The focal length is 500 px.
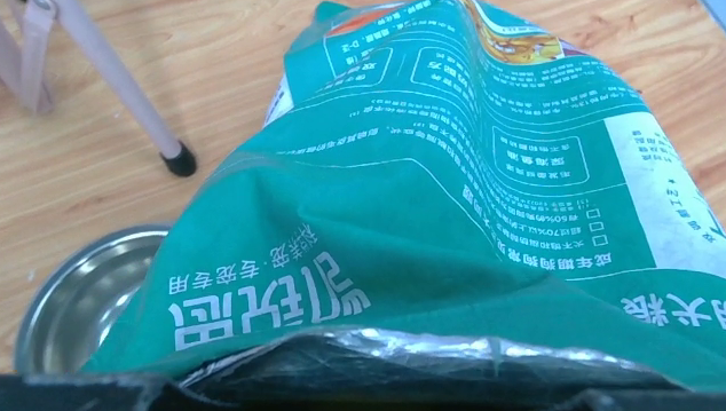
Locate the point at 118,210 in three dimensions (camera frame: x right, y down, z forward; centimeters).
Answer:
(-16.8, 0.3, 34.7)

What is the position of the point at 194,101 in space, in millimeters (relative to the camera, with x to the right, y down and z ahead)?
(-129, -79, 387)

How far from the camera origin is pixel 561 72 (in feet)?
0.648

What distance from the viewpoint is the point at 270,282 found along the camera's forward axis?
90mm

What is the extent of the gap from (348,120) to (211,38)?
328 millimetres

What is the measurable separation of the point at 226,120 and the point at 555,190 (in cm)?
29.3

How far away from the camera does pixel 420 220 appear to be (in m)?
0.103

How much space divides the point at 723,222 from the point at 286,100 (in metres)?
0.435

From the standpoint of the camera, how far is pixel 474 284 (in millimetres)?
88

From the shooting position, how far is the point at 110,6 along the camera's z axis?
0.405 metres

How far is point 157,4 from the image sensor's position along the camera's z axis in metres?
0.413

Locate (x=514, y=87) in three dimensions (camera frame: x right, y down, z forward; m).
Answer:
(0.060, -0.047, 0.196)

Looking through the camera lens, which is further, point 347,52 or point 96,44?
point 96,44

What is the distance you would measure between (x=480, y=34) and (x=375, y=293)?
6.44 inches

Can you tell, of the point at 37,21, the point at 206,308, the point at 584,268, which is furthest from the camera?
the point at 37,21

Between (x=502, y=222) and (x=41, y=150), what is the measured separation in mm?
345

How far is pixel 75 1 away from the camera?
0.774 feet

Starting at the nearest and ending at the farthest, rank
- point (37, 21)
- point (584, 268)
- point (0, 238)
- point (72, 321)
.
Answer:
point (584, 268) < point (37, 21) < point (72, 321) < point (0, 238)

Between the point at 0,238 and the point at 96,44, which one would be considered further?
the point at 0,238

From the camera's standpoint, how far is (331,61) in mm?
194

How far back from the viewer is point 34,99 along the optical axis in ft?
1.039

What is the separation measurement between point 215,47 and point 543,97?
300 millimetres

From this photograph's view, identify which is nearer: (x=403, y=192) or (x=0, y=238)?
(x=403, y=192)
